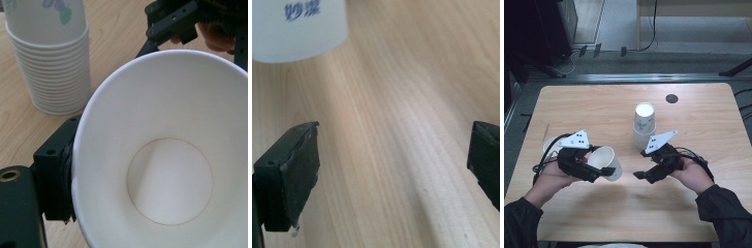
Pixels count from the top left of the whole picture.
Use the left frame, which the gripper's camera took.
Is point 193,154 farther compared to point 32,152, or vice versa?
point 32,152

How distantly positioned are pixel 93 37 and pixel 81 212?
34.9 cm

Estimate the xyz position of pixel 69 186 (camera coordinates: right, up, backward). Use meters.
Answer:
(-0.017, -0.020, -0.073)

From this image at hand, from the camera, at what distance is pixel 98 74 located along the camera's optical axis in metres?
0.322

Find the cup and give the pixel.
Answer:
(183, 128)

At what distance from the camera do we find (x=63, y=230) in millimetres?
203

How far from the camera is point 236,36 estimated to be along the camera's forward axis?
16.5 cm

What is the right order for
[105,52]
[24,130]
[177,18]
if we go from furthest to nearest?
[105,52] → [24,130] → [177,18]

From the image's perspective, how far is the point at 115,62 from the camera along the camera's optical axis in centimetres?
34.0

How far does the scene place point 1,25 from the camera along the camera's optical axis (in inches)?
14.44

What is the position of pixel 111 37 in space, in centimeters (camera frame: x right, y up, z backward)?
(-2.1, 14.3, -37.7)

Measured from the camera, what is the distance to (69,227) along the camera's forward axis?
20.5 centimetres

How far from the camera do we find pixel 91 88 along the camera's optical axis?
11.47 inches

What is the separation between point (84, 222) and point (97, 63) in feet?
0.967

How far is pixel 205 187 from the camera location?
4.07 inches

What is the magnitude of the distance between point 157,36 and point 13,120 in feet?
0.601

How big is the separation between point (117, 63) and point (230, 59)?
20.1 cm

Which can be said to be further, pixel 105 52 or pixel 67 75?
pixel 105 52
